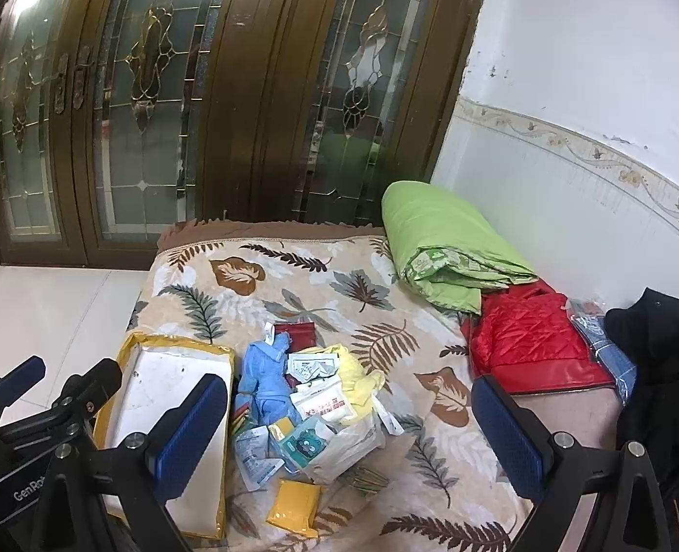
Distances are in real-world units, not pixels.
[INFO] point (x=441, y=74)–point (x=247, y=175) distance: 897 mm
[INFO] point (x=208, y=426) ↔ point (x=436, y=427) distance: 459 mm
[INFO] farther of point (x=247, y=175) and point (x=436, y=427): point (x=247, y=175)
[INFO] point (x=521, y=266) compared to point (x=206, y=530), nearer: point (x=206, y=530)
